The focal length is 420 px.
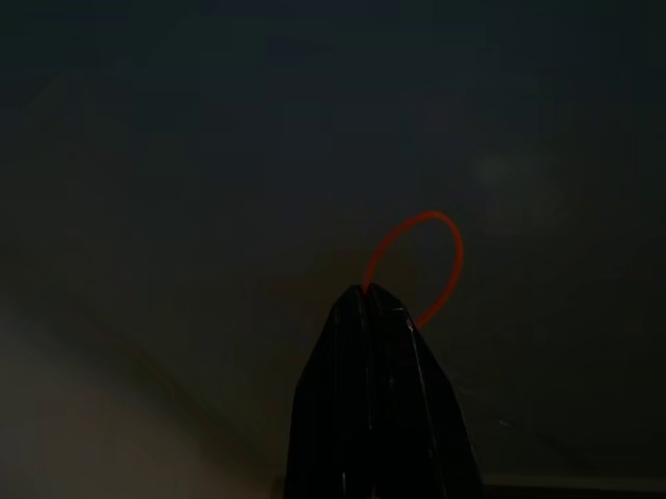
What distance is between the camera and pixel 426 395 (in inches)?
2.88

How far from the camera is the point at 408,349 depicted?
8.2 centimetres
